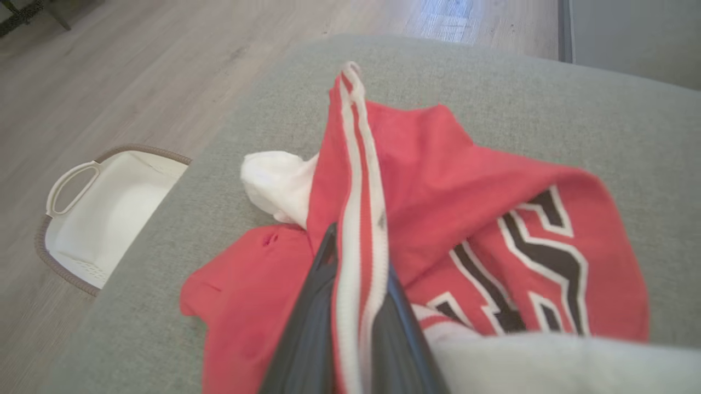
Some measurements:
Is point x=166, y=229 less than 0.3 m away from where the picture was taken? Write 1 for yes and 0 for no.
1
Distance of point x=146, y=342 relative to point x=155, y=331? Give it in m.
around 0.007 m
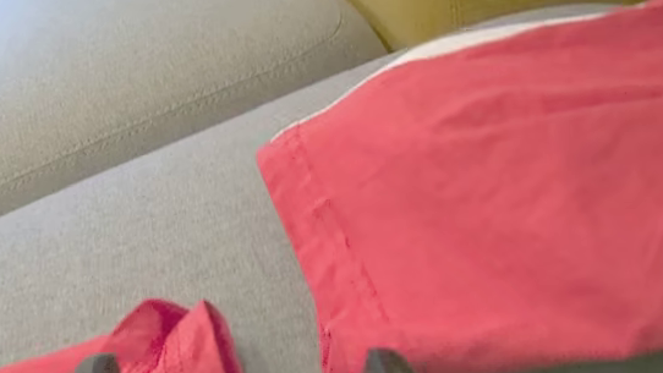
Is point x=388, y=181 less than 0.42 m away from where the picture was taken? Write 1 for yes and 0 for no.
1
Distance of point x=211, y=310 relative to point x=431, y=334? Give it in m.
around 0.070 m
